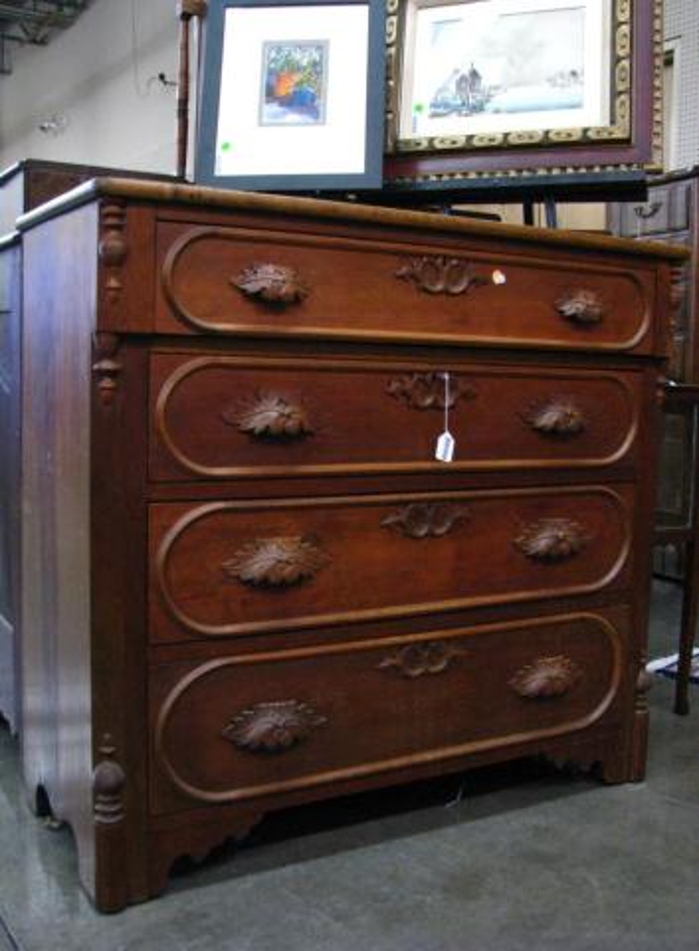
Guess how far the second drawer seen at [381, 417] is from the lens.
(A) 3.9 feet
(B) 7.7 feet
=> (B) 7.7 feet
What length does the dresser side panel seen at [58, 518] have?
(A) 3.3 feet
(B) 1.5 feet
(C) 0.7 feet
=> (A) 3.3 feet
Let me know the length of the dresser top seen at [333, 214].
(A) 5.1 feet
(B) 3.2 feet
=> (B) 3.2 feet
